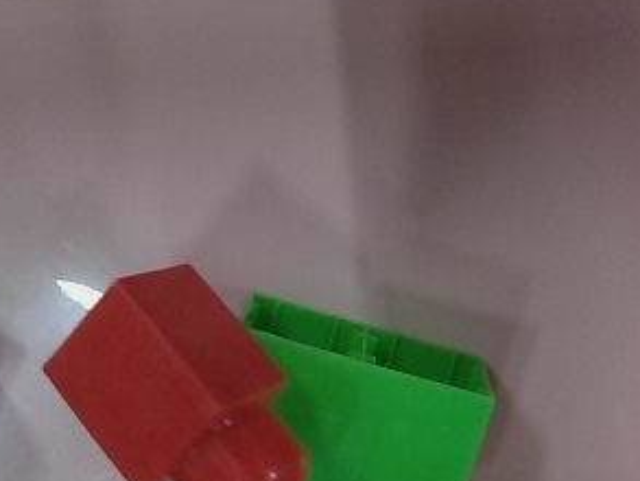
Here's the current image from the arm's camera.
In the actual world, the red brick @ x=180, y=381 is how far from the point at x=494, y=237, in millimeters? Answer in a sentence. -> A straight line from the red brick @ x=180, y=381 to the point at x=494, y=237 would be 100 mm long.
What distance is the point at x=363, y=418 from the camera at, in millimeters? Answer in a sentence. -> The depth at the point at x=363, y=418 is 241 mm.
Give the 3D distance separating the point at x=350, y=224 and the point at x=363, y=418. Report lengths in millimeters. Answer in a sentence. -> The point at x=350, y=224 and the point at x=363, y=418 are 52 mm apart.
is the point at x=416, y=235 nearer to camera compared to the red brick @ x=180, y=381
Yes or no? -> No
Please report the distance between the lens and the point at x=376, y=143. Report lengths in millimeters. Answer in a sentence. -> From the viewpoint of this photo, the point at x=376, y=143 is 261 mm away.
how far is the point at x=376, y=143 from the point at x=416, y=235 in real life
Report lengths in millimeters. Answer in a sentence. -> The point at x=416, y=235 and the point at x=376, y=143 sit about 26 mm from each other.
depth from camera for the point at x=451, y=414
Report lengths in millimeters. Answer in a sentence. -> The point at x=451, y=414 is at a depth of 240 mm.
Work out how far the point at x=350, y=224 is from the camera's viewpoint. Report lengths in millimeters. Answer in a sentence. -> Measured from the camera, the point at x=350, y=224 is 265 mm away.
